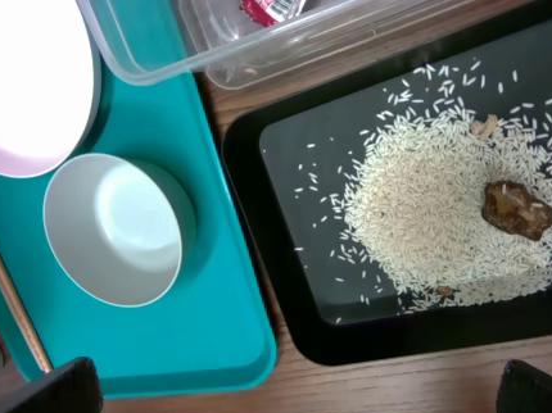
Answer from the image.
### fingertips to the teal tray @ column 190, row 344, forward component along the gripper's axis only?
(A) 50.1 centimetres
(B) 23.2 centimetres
B

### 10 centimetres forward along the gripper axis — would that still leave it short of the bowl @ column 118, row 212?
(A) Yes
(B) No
A

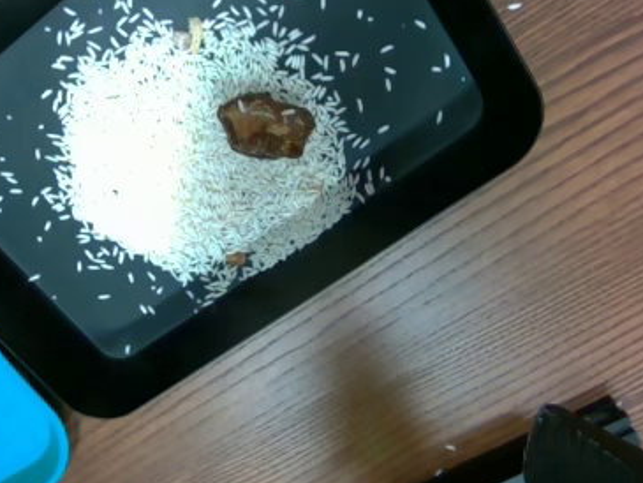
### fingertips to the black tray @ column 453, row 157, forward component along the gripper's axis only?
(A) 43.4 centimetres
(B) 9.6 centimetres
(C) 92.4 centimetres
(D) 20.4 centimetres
D

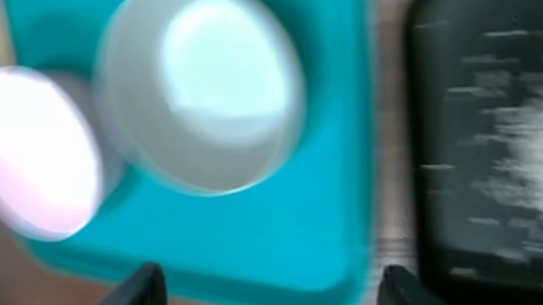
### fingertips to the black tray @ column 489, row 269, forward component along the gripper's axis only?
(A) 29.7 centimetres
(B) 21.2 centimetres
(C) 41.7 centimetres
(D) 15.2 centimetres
D

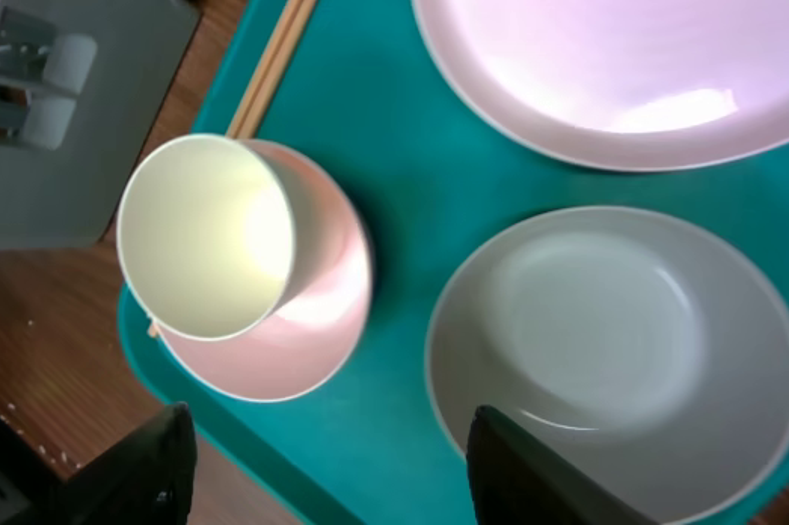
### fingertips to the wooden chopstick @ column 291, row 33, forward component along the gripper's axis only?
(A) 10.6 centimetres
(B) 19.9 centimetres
B

